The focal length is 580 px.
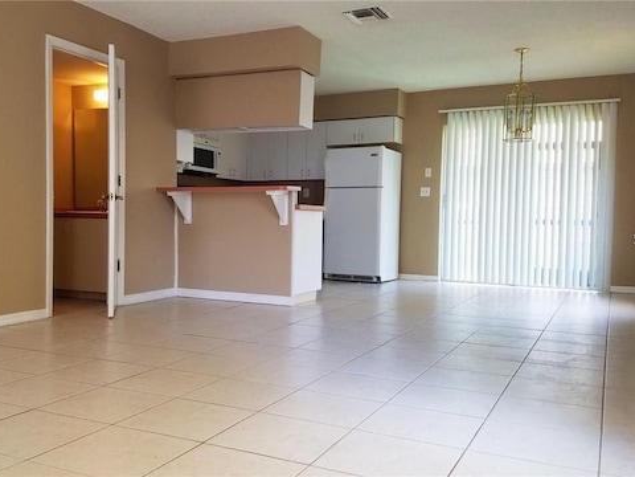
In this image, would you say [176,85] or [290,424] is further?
[176,85]

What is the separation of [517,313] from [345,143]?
3618 mm

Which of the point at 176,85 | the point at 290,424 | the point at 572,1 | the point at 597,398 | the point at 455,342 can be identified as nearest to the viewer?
the point at 290,424

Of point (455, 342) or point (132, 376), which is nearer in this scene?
point (132, 376)

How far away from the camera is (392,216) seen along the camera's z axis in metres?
7.78

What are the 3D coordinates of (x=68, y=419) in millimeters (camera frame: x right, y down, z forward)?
(-929, 673, 2121)

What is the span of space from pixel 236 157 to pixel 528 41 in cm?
395

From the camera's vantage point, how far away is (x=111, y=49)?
4291 millimetres

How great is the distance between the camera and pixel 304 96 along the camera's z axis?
5.42 metres

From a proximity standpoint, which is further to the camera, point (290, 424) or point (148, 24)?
point (148, 24)

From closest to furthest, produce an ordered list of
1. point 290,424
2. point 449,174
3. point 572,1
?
point 290,424 → point 572,1 → point 449,174

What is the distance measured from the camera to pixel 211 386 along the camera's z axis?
262 centimetres

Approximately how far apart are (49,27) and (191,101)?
1639mm

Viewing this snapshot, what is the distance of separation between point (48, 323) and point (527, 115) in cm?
571

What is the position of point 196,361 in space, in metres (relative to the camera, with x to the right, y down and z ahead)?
(-0.64, 0.65, 3.07)

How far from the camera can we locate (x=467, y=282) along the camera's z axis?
7685mm

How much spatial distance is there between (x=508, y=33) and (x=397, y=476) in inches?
183

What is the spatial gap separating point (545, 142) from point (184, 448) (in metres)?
6.46

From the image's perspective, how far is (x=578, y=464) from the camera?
6.20 feet

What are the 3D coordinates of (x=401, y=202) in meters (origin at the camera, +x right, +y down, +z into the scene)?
(1.14, -0.50, 8.07)

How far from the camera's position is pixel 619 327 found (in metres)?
4.50

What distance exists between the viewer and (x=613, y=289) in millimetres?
6991

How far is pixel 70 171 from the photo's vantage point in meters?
6.22
